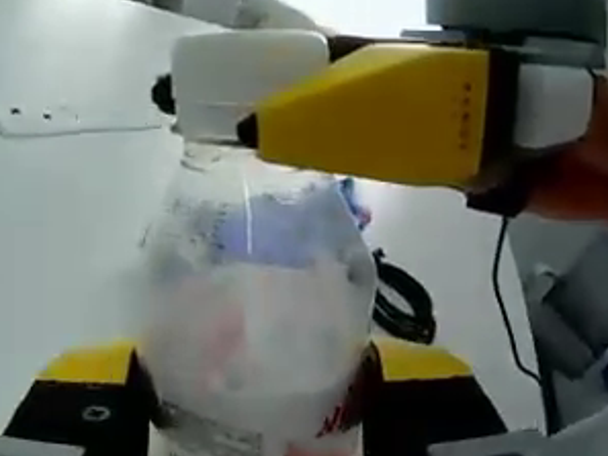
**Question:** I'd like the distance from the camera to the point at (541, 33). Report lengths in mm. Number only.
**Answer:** 131

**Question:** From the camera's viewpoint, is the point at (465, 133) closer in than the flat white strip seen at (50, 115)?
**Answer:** Yes

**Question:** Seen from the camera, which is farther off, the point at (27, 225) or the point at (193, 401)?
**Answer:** point at (27, 225)

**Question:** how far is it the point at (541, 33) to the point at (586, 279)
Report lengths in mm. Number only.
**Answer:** 2214

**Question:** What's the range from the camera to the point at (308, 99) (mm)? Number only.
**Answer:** 66

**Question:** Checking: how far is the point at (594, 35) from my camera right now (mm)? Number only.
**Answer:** 121

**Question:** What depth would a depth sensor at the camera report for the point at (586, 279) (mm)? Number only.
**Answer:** 1844

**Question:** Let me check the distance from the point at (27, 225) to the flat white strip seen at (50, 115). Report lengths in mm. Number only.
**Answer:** 166

